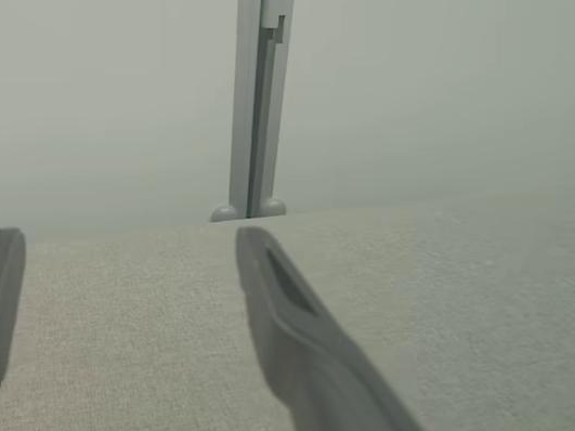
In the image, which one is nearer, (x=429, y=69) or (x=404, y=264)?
(x=404, y=264)

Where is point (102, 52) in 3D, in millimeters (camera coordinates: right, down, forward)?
(-218, -198, 604)

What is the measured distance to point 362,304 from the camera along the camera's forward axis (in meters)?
0.356

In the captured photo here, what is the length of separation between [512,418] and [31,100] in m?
0.562

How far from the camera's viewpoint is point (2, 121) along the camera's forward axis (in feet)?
1.918

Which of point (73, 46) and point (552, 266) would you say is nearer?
point (552, 266)

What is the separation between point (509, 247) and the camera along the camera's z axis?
458 millimetres

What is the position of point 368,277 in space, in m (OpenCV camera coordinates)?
(0.053, 0.043, 0.388)

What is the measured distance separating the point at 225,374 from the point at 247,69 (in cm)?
49.3

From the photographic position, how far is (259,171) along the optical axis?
30.50 inches

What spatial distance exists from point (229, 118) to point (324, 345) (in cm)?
65.4

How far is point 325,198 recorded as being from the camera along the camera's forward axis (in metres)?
0.834

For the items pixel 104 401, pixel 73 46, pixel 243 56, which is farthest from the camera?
pixel 243 56

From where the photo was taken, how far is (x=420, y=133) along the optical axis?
0.845 meters

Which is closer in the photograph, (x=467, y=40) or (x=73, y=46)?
(x=73, y=46)

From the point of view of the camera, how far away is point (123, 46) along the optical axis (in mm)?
613

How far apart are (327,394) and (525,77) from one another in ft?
2.921

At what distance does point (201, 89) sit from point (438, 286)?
1.356 ft

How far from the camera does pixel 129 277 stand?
0.366 metres

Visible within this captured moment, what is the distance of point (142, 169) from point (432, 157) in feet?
1.444

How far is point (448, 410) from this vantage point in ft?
0.936

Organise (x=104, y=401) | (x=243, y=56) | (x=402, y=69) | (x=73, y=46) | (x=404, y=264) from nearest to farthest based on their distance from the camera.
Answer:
1. (x=104, y=401)
2. (x=404, y=264)
3. (x=73, y=46)
4. (x=243, y=56)
5. (x=402, y=69)

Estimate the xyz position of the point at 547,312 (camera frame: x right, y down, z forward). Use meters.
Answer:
(0.155, 0.060, 0.375)
